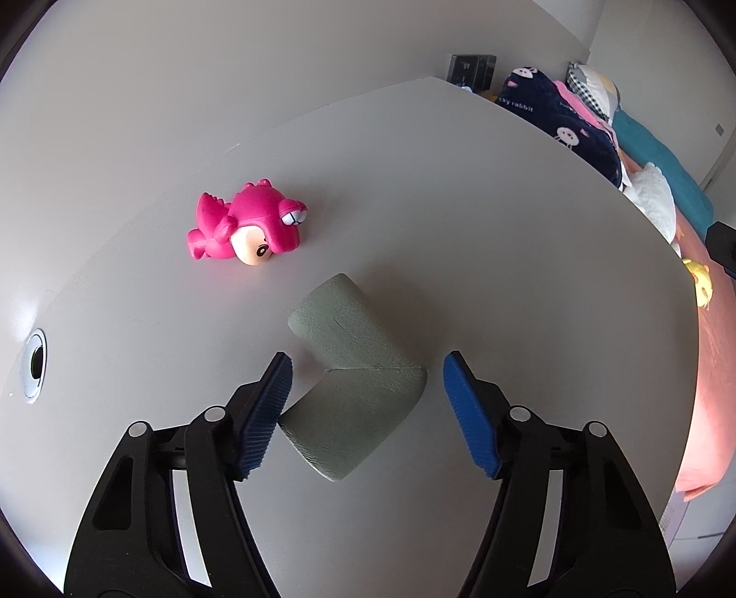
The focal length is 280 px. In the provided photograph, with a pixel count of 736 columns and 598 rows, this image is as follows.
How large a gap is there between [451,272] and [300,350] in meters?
0.09

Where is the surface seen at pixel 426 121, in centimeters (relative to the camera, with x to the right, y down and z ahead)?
(5.8, -17.3, 24.4)

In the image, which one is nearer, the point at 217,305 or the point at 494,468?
the point at 494,468

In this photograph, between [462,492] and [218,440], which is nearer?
[218,440]

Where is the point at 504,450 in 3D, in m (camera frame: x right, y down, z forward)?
(0.037, 0.043, 0.063)

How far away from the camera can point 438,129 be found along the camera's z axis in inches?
9.36

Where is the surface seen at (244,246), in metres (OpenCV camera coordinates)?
(-0.060, -0.023, 0.128)

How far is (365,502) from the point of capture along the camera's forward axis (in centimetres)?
9.9

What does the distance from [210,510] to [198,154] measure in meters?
0.24

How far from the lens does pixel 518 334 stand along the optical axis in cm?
14.2

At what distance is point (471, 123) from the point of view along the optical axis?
0.25 m

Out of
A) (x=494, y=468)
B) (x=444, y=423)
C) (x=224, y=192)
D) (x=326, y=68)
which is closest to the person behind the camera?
(x=494, y=468)

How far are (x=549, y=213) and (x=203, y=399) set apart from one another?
0.27m

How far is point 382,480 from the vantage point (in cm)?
10.5

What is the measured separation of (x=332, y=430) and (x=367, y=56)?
0.34 m

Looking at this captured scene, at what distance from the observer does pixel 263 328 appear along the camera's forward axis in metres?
0.14

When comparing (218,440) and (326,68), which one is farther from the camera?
(326,68)

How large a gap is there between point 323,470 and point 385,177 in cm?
18.5

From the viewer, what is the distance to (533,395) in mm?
125

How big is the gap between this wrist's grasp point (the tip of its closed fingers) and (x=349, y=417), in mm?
40

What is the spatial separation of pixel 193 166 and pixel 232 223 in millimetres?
133

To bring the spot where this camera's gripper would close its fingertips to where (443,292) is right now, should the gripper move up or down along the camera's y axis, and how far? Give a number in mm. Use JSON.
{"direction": "up", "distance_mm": 35}

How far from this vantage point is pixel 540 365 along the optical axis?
13.3 cm

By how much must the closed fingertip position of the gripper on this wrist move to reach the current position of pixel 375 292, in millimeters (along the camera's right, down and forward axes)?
(3, -35, 18)

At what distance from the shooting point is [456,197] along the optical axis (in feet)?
0.62

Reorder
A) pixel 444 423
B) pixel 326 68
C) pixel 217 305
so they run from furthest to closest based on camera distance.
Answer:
1. pixel 326 68
2. pixel 217 305
3. pixel 444 423

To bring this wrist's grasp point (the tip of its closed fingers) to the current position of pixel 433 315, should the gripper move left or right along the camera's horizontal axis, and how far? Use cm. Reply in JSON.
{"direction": "right", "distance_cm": 3.3}
